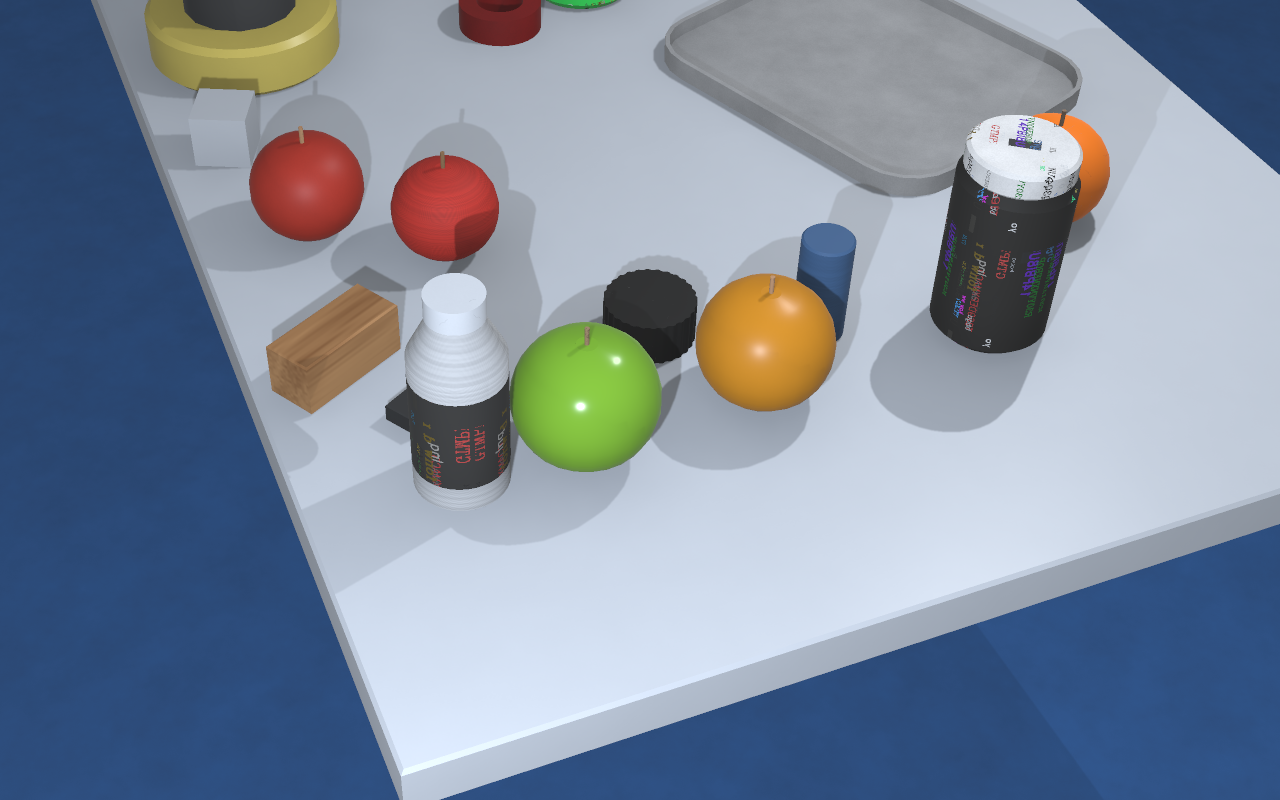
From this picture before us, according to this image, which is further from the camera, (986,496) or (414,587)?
(986,496)

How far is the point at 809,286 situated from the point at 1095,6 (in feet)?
6.626

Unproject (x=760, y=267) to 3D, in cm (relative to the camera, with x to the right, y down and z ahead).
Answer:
(7.0, -7.7, 102.9)

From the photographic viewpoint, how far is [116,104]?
8.159 feet

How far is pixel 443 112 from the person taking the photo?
44.73 inches

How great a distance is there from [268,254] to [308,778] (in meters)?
0.788

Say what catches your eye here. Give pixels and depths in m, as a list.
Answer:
- block [333, 348]: 0.914 m
- cap [653, 311]: 0.957 m

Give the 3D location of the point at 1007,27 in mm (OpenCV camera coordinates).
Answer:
(253, -257, 1214)

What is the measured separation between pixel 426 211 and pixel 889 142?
31.7 centimetres

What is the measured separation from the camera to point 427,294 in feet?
2.666

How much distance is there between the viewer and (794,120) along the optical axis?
1.139 metres

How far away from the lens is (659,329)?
947mm

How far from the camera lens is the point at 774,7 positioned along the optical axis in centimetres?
124.3

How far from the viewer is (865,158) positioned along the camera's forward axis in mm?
1110

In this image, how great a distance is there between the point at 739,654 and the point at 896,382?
0.213 meters

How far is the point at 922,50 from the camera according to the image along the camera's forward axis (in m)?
1.208

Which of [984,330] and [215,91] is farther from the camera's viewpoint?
[215,91]

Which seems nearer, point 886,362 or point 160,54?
point 886,362
